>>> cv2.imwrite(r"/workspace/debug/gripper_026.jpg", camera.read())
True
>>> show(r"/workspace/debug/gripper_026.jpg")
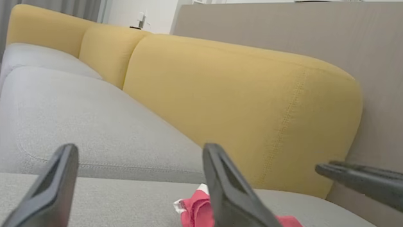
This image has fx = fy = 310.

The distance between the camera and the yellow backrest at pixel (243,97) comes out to ninety-five centimetres.
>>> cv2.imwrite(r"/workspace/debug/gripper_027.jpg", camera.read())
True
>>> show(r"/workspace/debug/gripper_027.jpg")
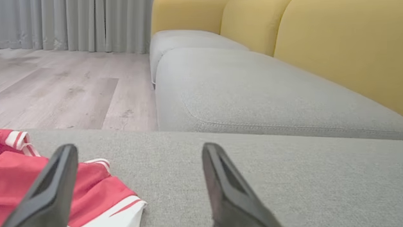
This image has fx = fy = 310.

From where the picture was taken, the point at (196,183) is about thirty-five centimetres away.
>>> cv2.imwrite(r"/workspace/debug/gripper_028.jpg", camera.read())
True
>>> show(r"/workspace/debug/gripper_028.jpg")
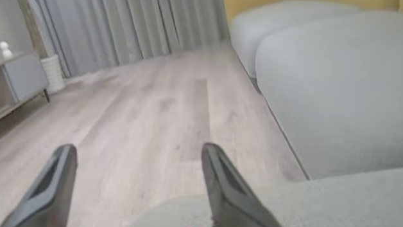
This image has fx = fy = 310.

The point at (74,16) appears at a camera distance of three hundred fifty-five centimetres.
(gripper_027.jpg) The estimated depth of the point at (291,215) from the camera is thirty-one centimetres.
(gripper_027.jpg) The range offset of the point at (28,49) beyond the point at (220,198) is three hundred thirty centimetres.
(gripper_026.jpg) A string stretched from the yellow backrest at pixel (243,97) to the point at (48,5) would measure three hundred seventeen centimetres.
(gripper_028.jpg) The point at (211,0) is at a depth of three hundred fifty-six centimetres.
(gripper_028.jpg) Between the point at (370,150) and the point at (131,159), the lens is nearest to the point at (370,150).
